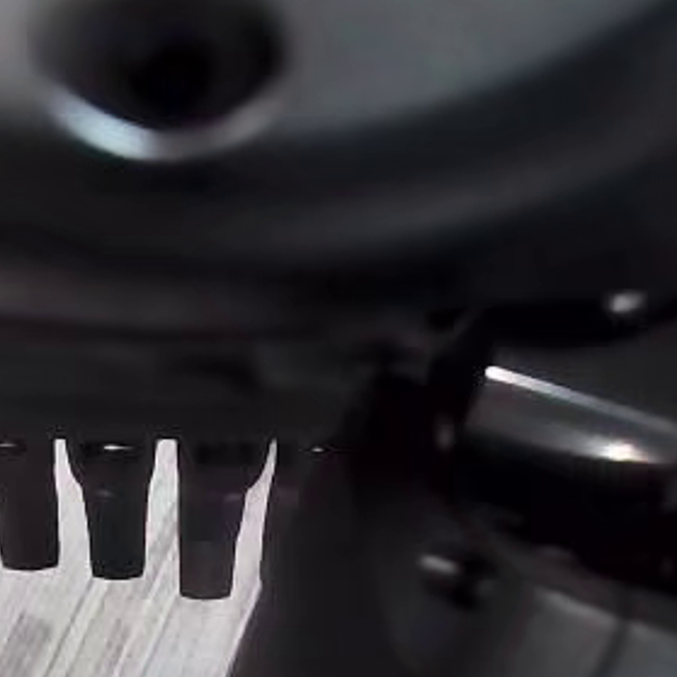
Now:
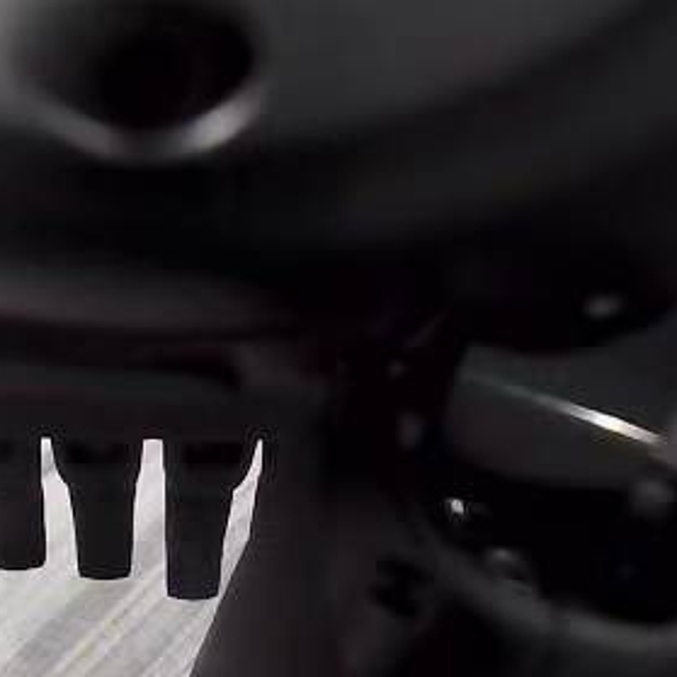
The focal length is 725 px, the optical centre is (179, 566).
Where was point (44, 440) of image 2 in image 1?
on the gripper
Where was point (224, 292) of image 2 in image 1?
on the gripper
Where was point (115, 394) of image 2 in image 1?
on the gripper
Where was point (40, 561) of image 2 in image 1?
on the gripper
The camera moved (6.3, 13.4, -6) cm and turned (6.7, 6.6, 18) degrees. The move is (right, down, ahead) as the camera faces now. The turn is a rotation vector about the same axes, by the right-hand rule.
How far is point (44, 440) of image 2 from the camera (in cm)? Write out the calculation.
Match in image 1: it moves with the camera, so can't triangulate
Depth ≈ 6.0 cm
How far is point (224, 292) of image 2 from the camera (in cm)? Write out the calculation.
Match in image 1: it moves with the camera, so can't triangulate
Depth ≈ 5.0 cm
